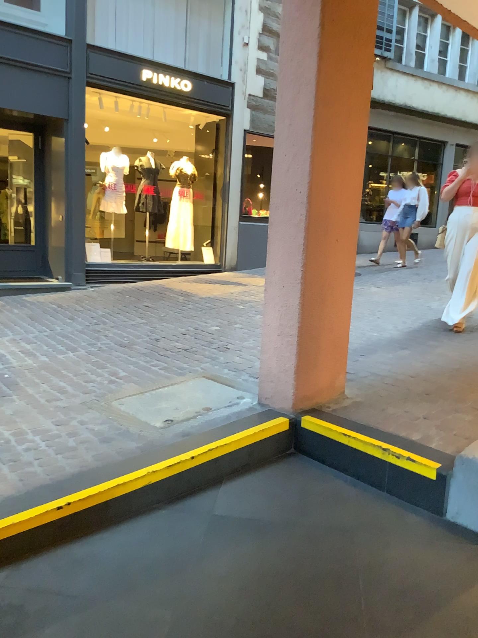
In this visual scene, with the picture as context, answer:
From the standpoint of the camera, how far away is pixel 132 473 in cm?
223

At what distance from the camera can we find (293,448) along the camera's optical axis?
2883 millimetres

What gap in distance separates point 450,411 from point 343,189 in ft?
4.43

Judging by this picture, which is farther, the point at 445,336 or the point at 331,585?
the point at 445,336

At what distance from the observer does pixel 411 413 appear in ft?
9.47

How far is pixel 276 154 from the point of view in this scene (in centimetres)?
288

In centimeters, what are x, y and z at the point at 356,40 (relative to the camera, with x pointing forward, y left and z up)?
(278, -62, 143)

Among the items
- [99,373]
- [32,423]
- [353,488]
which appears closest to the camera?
[353,488]

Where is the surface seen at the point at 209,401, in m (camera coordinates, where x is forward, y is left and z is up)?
(3.12, 0.17, -0.53)

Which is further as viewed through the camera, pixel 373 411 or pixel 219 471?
pixel 373 411

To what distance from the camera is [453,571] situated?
194cm

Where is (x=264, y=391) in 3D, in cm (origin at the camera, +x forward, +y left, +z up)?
(303, -15, -45)

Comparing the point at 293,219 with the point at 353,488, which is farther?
the point at 293,219

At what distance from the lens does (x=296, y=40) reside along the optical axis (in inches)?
108

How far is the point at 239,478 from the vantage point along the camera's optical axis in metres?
2.57

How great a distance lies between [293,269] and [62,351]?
7.20 ft

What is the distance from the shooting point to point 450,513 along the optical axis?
7.33 feet

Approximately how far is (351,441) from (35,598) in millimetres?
1562

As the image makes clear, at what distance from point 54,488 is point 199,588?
2.34ft

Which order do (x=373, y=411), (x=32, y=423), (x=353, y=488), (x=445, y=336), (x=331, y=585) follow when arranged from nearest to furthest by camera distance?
(x=331, y=585)
(x=353, y=488)
(x=32, y=423)
(x=373, y=411)
(x=445, y=336)

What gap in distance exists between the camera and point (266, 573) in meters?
1.85

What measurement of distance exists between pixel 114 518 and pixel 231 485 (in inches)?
23.3

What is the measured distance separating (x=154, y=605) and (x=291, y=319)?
1642mm
